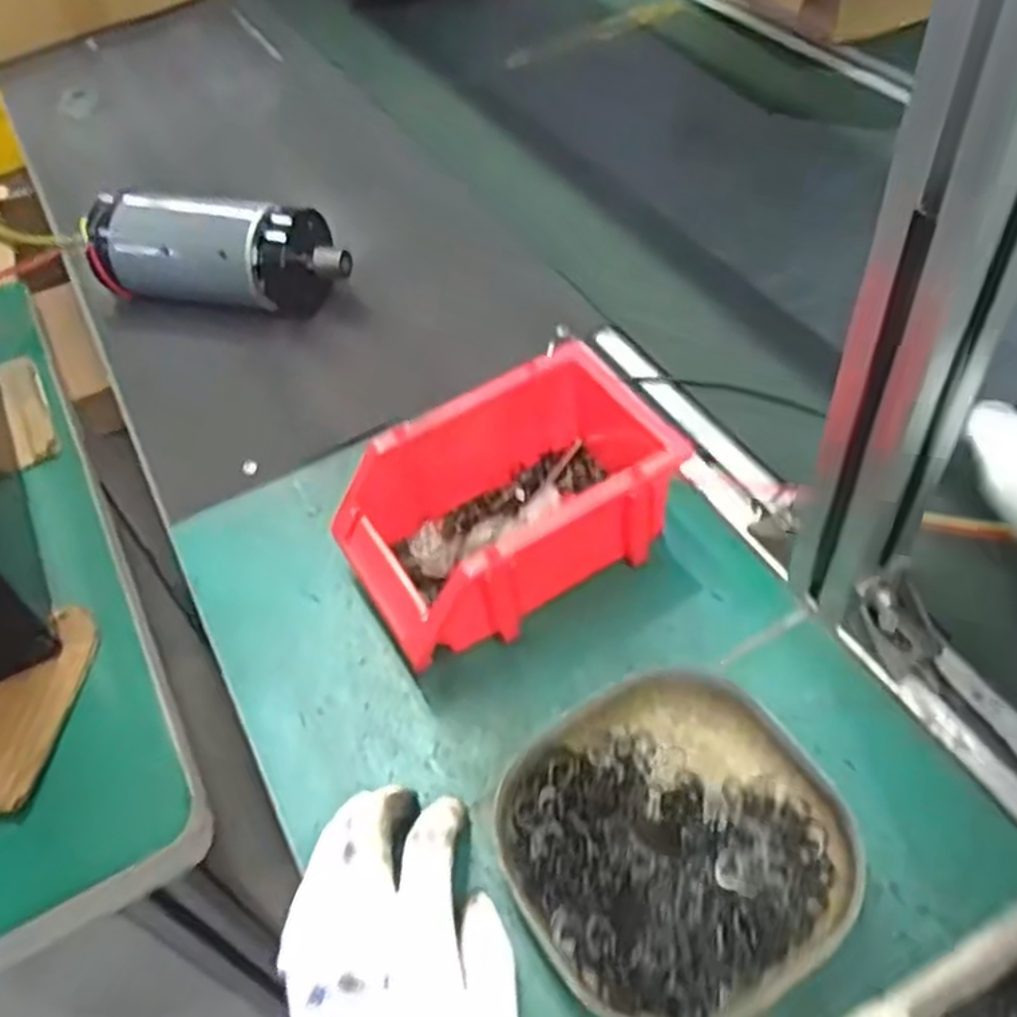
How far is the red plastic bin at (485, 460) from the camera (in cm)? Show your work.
Endpoints: (367, 596), (667, 421)
Real size ≈ 20.0 cm
Size in pixels = √((667 − 367)² + (596 − 421)²) = 347 px
Focal length ≈ 890 px
Depth = focal length × real size ÷ size in pixels = 890 × 20.0 ÷ 347 = 51.3 cm
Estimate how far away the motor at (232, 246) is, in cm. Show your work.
Endpoints: (84, 239), (353, 266)
Real size ≈ 21.4 cm
Size in pixels = √((353 − 84)² + (266 − 239)²) = 270 px
Depth = focal length × real size ÷ size in pixels = 890 × 21.4 ÷ 270 = 70.5 cm
